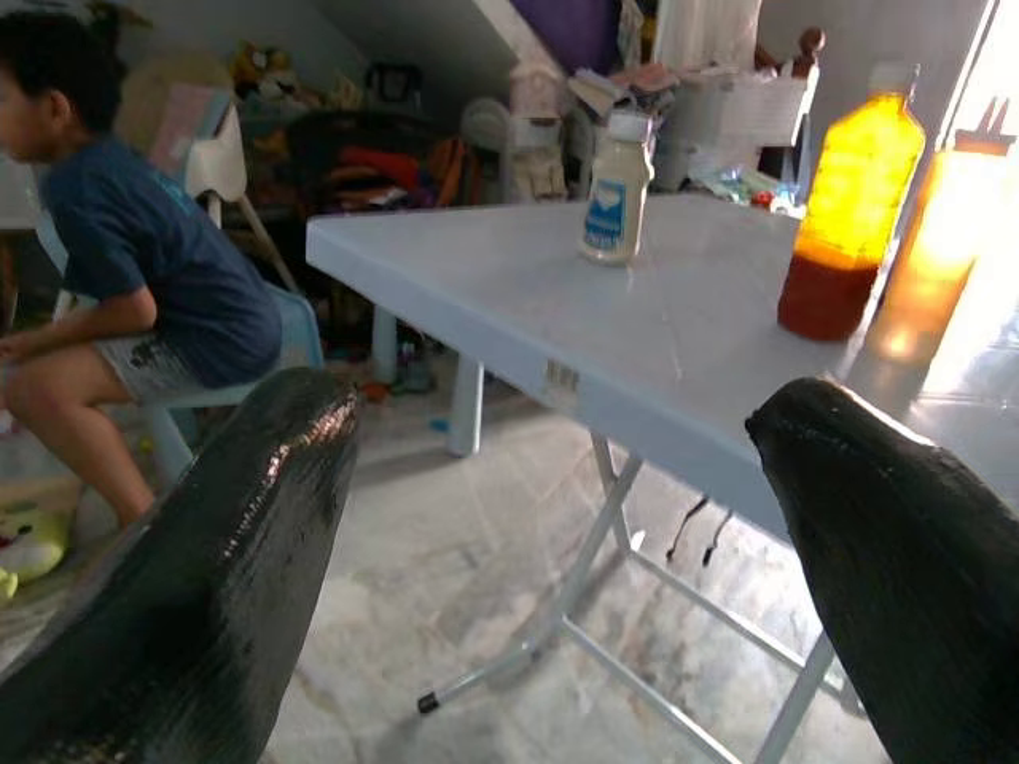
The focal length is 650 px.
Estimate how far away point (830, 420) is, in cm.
8.5
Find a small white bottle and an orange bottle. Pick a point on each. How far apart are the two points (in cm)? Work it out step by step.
Small white bottle: at (616, 185), depth ≈ 61.4 cm
Orange bottle: at (847, 199), depth ≈ 47.4 cm
Offset across the image ≈ 15.5 cm
Depth offset = 61.4 - 47.4 = 14.0 cm
Total distance = √(offset across the image² + depth offset²) = √(15.5² + 14.0²) = 20.9 cm
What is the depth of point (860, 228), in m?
0.475
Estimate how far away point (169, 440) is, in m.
1.320
